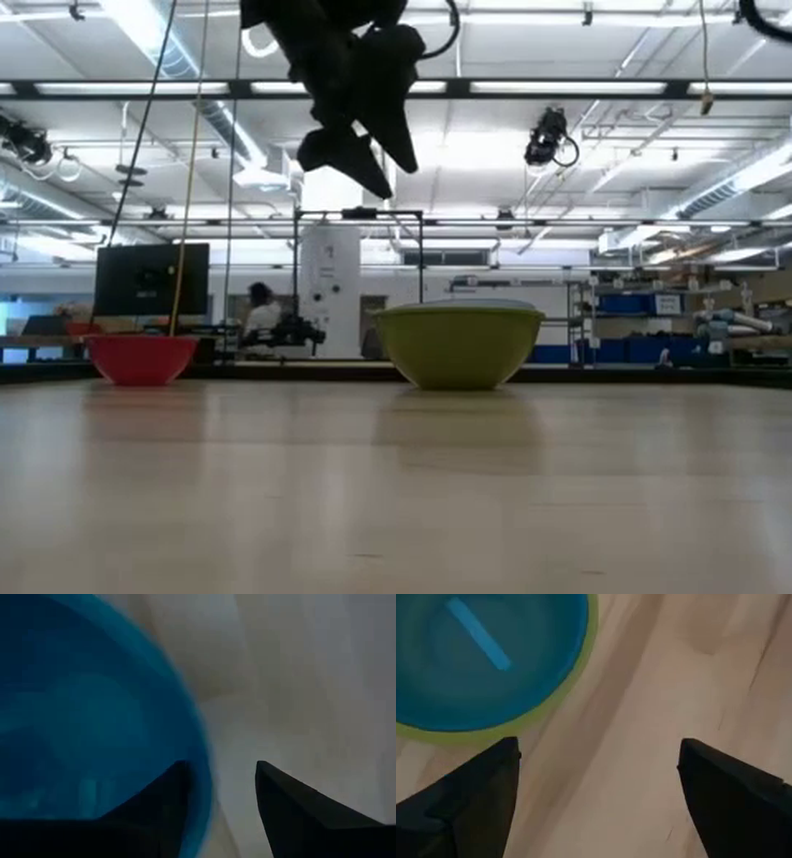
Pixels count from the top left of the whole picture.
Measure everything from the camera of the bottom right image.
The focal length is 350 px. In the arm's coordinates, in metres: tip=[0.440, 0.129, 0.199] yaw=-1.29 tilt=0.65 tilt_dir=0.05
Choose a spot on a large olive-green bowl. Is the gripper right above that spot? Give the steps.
Large olive-green bowl: at (573, 676)
Going straight down, the gripper lands at: (550, 782)
Error right in the image ≈ 0.007 m
Error up in the image ≈ 0.068 m
Image right, in the arm's axes = (cos(yaw), sin(yaw)) = (cos(-1.29), sin(-1.29)) = (0.277, -0.961)
Image up, in the arm's axes = (-sin(yaw), cos(yaw)) = (0.961, 0.277)
Move = error right × image right + error up × image up = 0.007 × (0.277, -0.961) + 0.068 × (0.961, 0.277) = (0.067, 0.012) m
Target = tip + move = (0.440, 0.129) + (0.067, 0.012) = (0.507, 0.141) m
Length of the move = √(0.067² + 0.012²) = 0.068 m
Lined up (within 0.02 m)? 0.068 ≥ 0.02, so no
